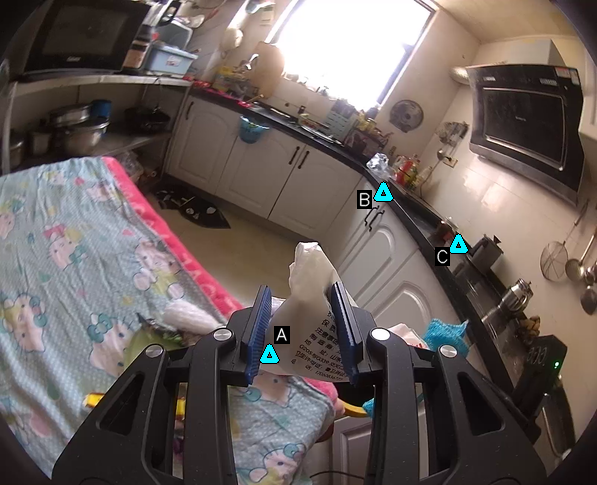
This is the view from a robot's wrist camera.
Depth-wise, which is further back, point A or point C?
point C
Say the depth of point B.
approx. 1040 millimetres
